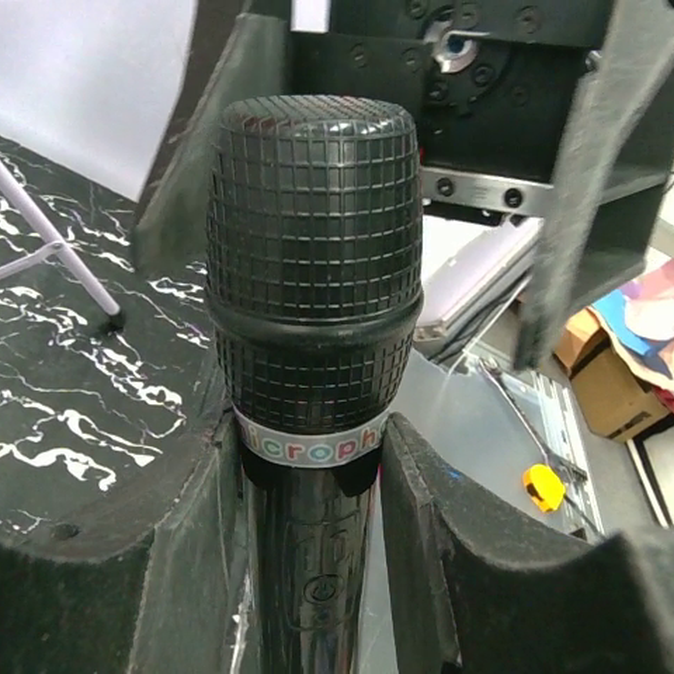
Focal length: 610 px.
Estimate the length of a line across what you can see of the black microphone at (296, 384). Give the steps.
Real size: about 3.5 cm
Edge pixels: (228, 384), (399, 384)
Size in the image = 399 - 228 = 171 px
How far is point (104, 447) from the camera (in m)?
0.55
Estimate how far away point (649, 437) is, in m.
2.63
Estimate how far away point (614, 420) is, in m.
2.63
